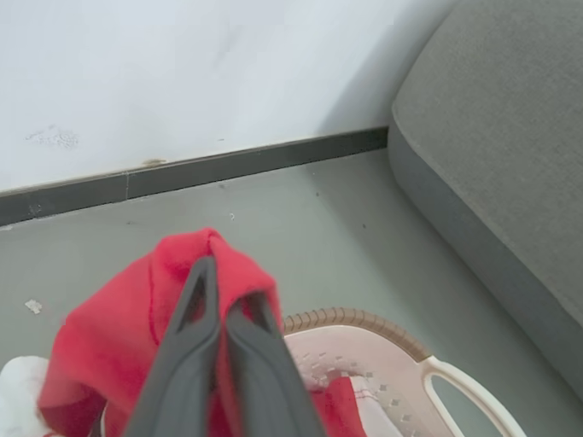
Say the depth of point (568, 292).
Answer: I'd estimate 43.0 centimeters.
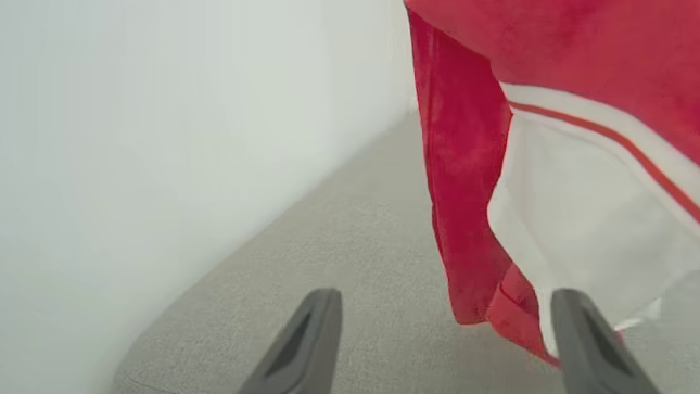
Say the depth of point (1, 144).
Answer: I'd estimate 47.9 centimeters.
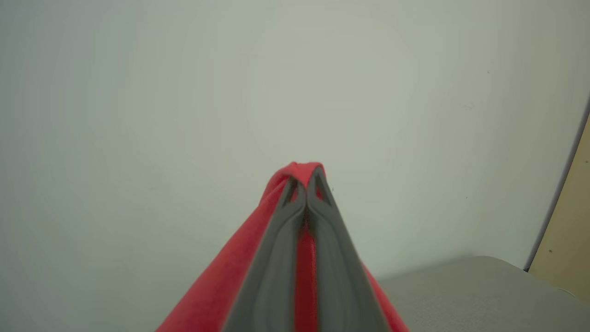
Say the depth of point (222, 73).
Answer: I'd estimate 34.1 centimeters.
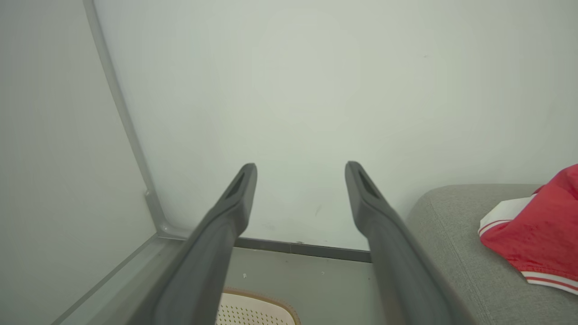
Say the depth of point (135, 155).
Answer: I'd estimate 74.7 centimeters.
